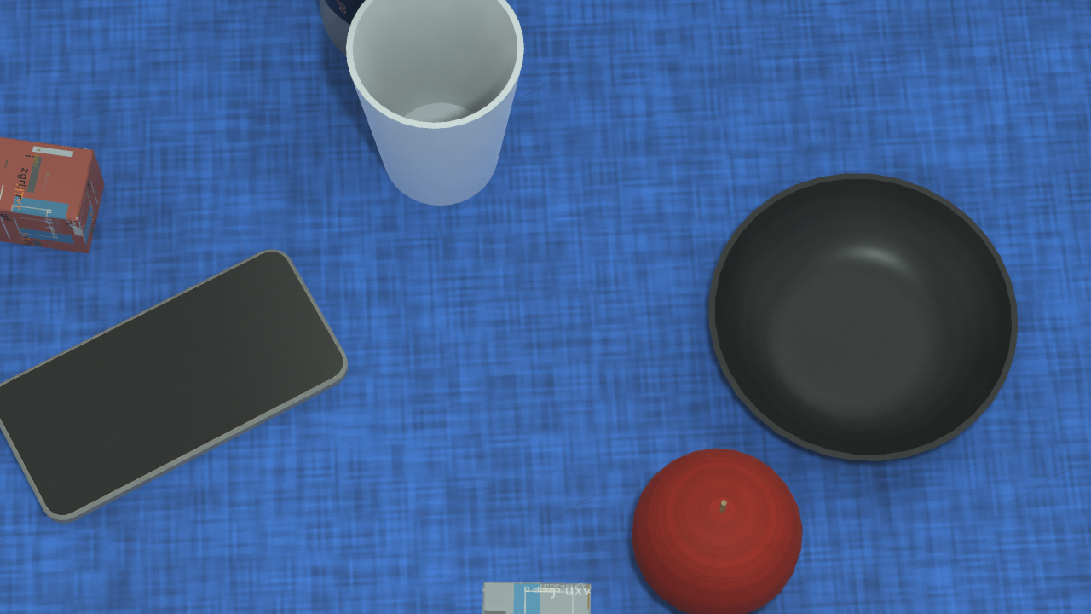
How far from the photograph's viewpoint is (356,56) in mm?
1318

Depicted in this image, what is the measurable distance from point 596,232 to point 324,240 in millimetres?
134

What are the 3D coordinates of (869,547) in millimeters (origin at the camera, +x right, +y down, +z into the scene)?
(154, 114, 1340)

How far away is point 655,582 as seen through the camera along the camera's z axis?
1289 millimetres

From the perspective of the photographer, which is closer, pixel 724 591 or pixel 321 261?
pixel 724 591

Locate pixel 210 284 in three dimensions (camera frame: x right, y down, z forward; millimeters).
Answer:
(-163, -11, 1377)

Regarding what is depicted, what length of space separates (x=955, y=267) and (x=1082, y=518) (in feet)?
0.445

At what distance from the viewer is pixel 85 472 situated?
4.399 ft

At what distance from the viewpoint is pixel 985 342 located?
1.359 metres

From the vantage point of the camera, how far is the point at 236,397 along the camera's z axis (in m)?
1.356

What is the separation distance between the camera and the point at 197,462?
4.436 ft

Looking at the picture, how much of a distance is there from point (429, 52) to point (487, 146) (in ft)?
0.213

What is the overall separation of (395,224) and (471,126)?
114mm

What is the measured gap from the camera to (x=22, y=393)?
1.355 metres

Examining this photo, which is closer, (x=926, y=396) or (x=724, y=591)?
(x=724, y=591)

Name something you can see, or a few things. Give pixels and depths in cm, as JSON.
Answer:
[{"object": "bowl", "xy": [862, 316], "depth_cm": 138.0}]

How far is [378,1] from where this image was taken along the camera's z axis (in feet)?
4.332
